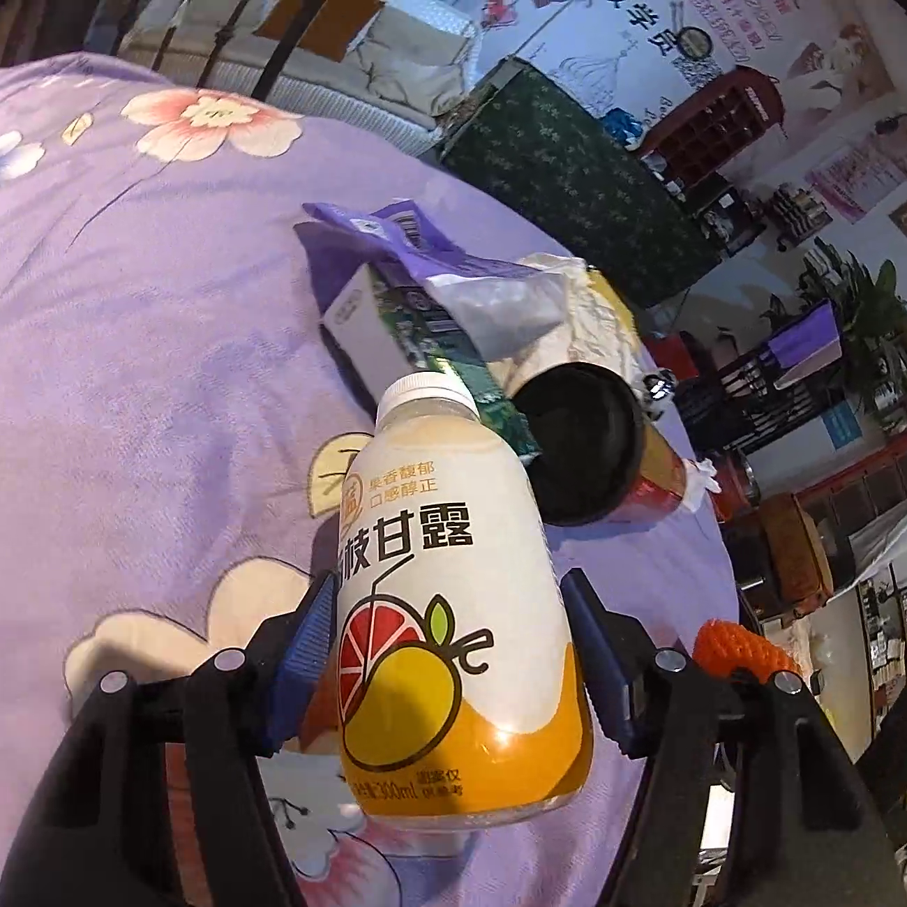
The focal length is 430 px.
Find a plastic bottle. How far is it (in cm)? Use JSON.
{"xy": [465, 725], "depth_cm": 6.9}
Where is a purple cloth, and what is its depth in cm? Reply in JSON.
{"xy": [124, 398], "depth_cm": 12.3}
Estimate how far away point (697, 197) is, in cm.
207.7
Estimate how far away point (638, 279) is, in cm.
249.7
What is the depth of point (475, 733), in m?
0.07
